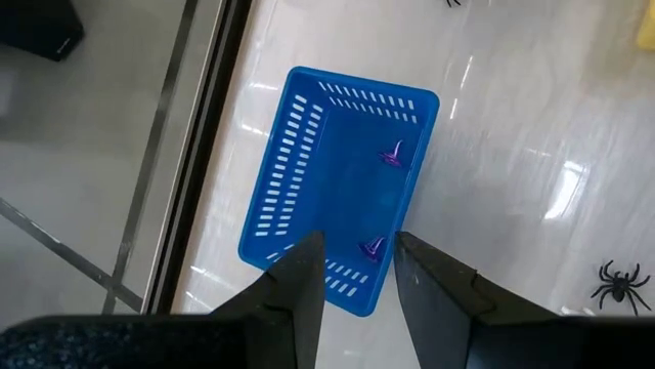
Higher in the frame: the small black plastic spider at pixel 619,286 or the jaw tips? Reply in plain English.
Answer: In the frame, the jaw tips appear higher than the small black plastic spider at pixel 619,286.
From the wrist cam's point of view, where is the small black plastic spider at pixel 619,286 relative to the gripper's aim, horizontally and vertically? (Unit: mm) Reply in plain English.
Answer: Translate 176 mm to the right and 76 mm down.
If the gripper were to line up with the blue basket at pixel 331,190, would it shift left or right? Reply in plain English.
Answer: Left, I think.
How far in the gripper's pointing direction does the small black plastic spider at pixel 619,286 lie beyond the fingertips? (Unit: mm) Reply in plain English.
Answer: Looks like 81 mm.
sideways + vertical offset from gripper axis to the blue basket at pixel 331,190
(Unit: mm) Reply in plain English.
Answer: The alignment correction needed for the blue basket at pixel 331,190 in the gripper's own frame is 10 mm to the left and 45 mm down.
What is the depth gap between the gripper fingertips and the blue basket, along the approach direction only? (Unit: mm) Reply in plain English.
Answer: Roughly 176 mm.
